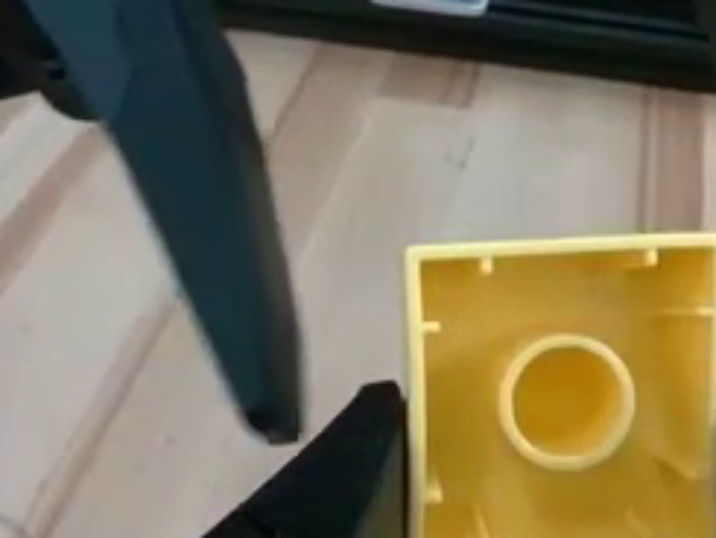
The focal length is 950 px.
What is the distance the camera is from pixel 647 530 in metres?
0.089

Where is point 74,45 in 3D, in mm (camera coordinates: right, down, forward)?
(-29, -23, 103)

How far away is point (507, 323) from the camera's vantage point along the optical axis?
0.089 meters

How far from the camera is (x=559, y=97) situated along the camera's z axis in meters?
0.379

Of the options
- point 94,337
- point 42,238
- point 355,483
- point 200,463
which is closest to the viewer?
point 355,483

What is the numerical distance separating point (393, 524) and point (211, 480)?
0.187 m

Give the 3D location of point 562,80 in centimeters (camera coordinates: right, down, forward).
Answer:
(8.5, -7.8, 38.8)

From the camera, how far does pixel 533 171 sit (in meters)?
0.347

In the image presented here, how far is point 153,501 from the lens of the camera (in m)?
0.259

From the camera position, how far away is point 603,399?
9.0 cm

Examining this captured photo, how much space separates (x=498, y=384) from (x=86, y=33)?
5.6 centimetres

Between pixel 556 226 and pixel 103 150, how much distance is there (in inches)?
6.70

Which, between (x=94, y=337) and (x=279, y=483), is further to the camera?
(x=94, y=337)

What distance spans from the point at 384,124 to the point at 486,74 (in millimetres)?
54

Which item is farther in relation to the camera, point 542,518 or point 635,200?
point 635,200

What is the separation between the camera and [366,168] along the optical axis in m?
0.352

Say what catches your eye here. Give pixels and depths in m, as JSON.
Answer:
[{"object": "yellow brick", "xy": [568, 404], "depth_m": 0.090}]

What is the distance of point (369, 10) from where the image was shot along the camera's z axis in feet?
1.306
